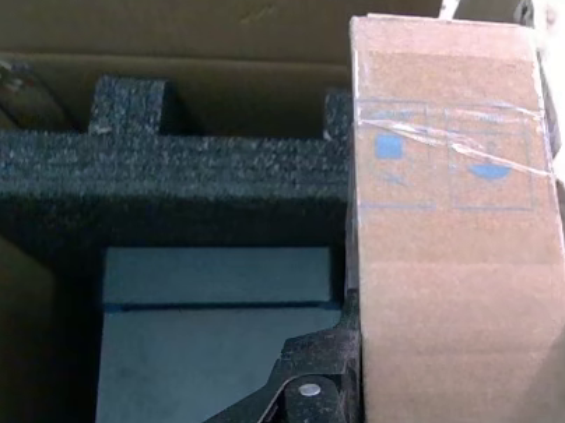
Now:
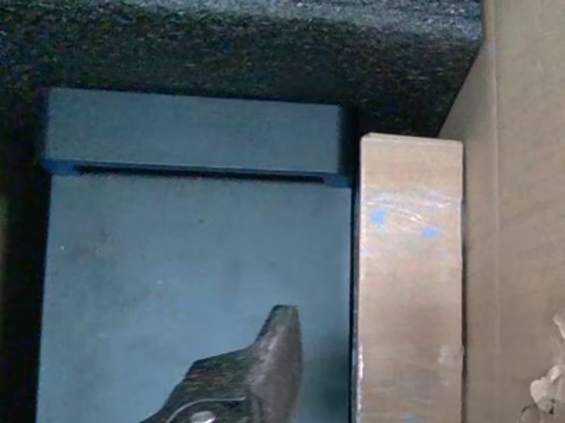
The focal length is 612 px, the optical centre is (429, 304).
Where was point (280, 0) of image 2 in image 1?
[283, 184]
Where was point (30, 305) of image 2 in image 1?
[76, 417]
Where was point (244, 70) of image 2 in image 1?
[256, 229]
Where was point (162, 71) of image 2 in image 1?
[194, 233]
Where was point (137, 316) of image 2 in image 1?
out of view
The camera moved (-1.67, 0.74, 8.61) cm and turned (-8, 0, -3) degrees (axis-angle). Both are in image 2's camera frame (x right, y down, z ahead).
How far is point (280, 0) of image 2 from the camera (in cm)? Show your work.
Same point in image 1: (283, 184)
Lens distortion: small
With the camera's turn undone = (283, 184) rotated by (8, 0, 3) degrees = (286, 84)
Disparity in y = 84 − 0 = 84 px
Pixels from centre = 84 − 304 = -220 px
Depth = (focal length × move down − pixels from centre × move ahead) ÷ disparity = (612 × 0.74 − (-220) × 8.61) ÷ 84 = (452.88 − (-1894.2)) ÷ 84 = 2347.08 ÷ 84 = 27.9 cm
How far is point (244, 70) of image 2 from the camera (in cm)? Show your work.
Same point in image 1: (256, 229)
Lens distortion: small
With the camera's turn undone = (256, 229) rotated by (8, 0, 3) degrees = (258, 131)
Disparity in y = 131 − 70 = 61 px
Pixels from centre = 131 − 304 = -173 px
Depth = (focal length × move down − pixels from centre × move ahead) ÷ disparity = (612 × 0.74 − (-173) × 8.61) ÷ 61 = (452.88 − (-1489.53)) ÷ 61 = 1942.41 ÷ 61 = 31.8 cm
